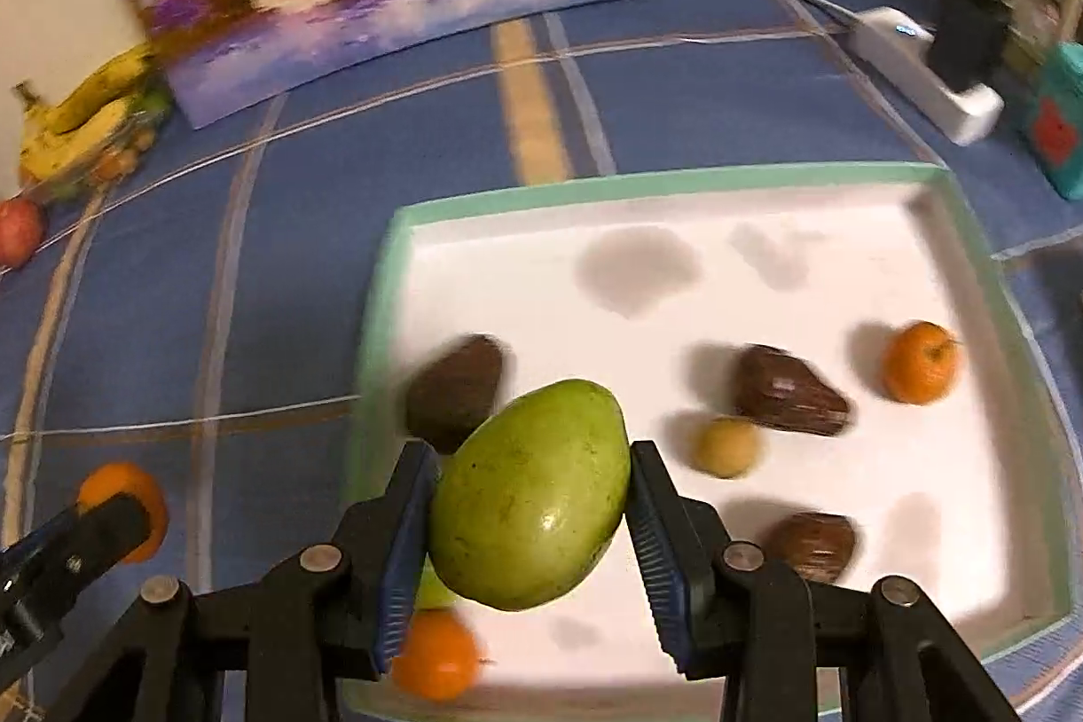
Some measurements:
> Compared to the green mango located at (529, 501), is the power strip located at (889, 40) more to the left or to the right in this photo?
right
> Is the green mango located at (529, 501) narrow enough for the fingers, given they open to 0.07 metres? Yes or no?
Yes
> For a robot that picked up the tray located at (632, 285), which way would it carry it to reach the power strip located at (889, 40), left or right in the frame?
right
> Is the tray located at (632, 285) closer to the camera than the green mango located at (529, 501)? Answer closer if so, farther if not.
farther
